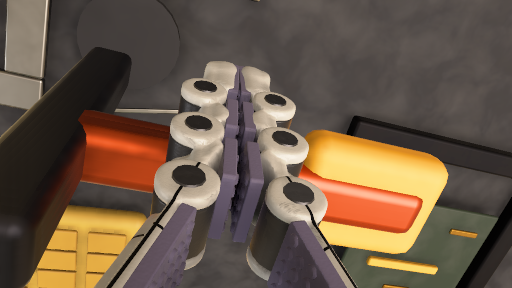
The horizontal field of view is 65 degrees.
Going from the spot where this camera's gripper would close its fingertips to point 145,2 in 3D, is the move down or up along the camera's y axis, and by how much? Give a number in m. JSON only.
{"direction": "up", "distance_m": 0.111}

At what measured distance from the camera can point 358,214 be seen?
0.201 m

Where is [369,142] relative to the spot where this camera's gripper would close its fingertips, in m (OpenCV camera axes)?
(0.065, 0.012, 0.053)

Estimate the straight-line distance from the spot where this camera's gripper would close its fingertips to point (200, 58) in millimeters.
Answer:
260

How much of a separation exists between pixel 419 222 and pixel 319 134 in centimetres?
7.4

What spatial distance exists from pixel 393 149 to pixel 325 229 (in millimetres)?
53

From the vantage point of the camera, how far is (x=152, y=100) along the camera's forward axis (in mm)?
406

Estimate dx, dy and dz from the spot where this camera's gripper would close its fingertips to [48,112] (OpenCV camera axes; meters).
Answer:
(-0.078, -0.001, 0.019)

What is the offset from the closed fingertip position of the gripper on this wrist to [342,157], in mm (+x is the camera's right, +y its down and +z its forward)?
(49, 19, 41)

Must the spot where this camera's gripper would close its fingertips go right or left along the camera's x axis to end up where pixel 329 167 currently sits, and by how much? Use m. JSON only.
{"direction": "right", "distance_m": 0.043}

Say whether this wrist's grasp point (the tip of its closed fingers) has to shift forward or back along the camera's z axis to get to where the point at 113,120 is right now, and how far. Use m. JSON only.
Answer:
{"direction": "forward", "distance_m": 0.030}

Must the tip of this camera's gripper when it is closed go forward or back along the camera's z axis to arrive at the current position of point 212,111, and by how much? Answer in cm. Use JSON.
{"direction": "back", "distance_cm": 2.6}

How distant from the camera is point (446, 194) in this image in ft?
1.670

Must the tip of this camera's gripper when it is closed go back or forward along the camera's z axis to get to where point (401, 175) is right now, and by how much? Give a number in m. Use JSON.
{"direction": "forward", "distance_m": 0.049}

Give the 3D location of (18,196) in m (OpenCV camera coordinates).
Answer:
(-0.068, 0.015, 0.116)

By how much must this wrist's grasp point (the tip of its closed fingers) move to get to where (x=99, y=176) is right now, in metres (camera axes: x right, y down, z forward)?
(-0.059, 0.027, 0.024)

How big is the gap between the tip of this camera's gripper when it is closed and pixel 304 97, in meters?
0.286

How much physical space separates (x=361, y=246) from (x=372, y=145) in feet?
0.185

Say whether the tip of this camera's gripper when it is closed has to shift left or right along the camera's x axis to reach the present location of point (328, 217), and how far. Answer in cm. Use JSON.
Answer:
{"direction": "right", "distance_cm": 4.4}

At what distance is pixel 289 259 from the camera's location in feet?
0.291
